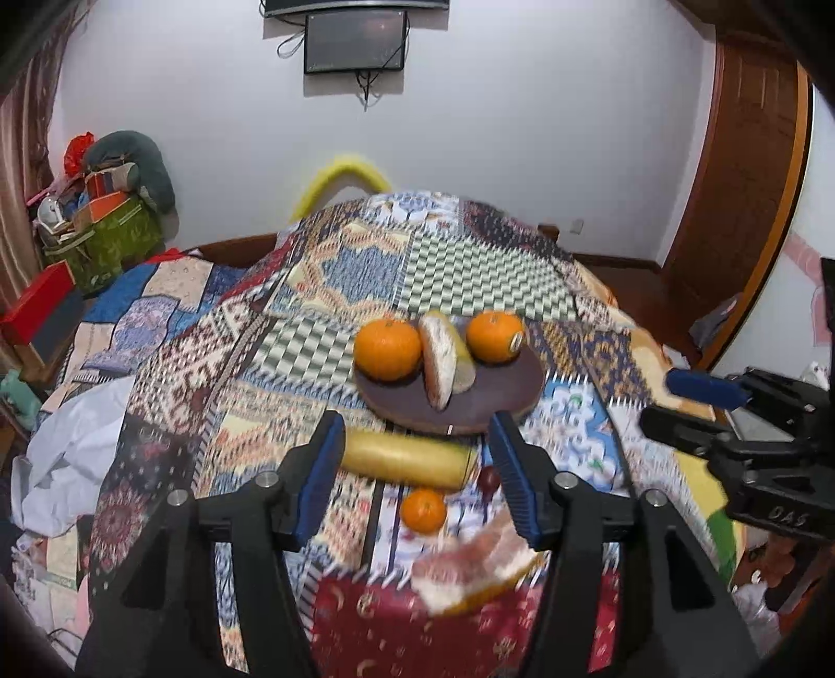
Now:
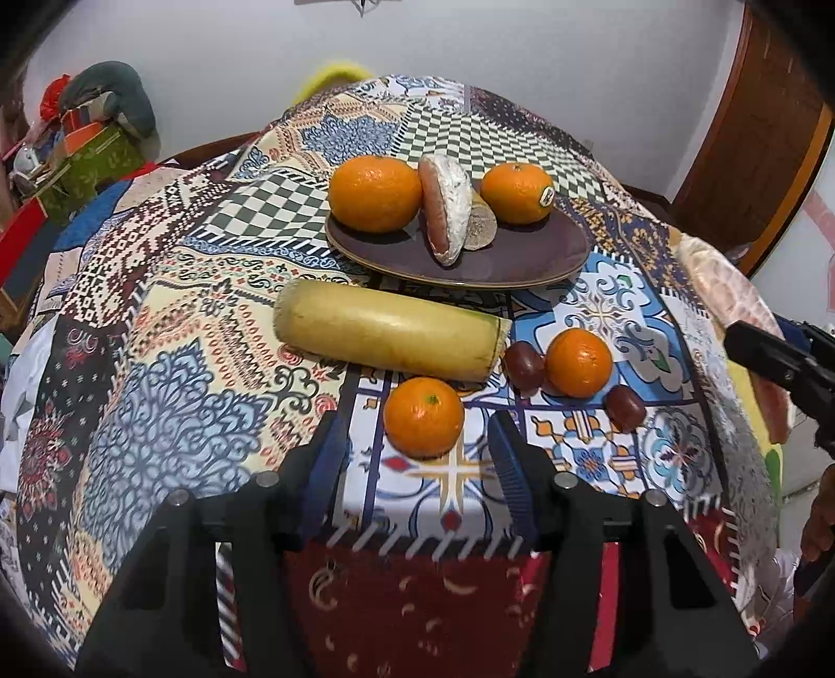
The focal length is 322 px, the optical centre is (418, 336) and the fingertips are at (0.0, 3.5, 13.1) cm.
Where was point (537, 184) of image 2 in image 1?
[508, 332]
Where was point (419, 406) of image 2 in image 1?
[420, 508]
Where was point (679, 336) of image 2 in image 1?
[616, 440]
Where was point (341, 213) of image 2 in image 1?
[363, 367]
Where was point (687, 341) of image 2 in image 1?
[624, 443]
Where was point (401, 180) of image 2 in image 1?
[406, 346]
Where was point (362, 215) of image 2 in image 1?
[379, 370]
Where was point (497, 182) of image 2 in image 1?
[478, 332]
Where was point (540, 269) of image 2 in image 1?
[504, 408]
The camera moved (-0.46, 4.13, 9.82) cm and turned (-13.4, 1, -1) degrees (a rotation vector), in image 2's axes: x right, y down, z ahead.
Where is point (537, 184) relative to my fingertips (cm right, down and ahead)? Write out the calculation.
Match in image 1: (508, 332)
Lens distortion: too large to triangulate
Depth by eye ~ 21.3 cm
Right of the camera ~ 9.1 cm
Down from the camera ~ -11.6 cm
From the fingertips = (right, down, depth) - fingertips = (9.1, -11.6, 21.3) - (0.0, 3.5, 13.1) = (9.1, -15.1, 8.2) cm
Between the fingers? no
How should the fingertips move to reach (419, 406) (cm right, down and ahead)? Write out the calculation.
Match in image 1: (420, 508)
Lens distortion: too large to triangulate
Depth by eye ~ 12.2 cm
Right of the camera = (x - centre x) * depth / focal length = (419 - 418) * 12.2 / 322 = 0.0 cm
Down from the camera = (y - centre y) * depth / focal length = (406 - 336) * 12.2 / 322 = 2.7 cm
From the fingertips = (right, down, depth) - fingertips = (0.0, 2.7, 12.2) - (0.0, 3.5, 13.1) = (0.0, -0.8, -0.9) cm
Between the fingers? yes
